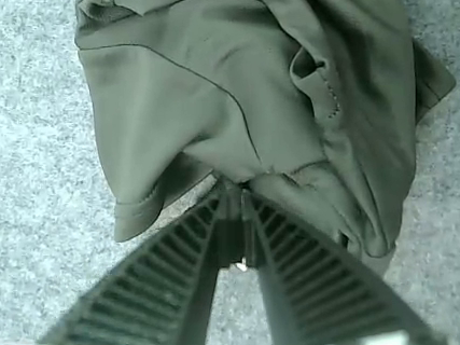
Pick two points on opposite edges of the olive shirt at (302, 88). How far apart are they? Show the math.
True size ≈ 17.4 cm
Opposite edges: (100, 160), (421, 47)
Size in the image = √((421 − 100)² + (160 − 47)²) = 340 px
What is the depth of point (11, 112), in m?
0.27
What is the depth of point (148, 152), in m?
0.22
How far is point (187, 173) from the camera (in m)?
0.24
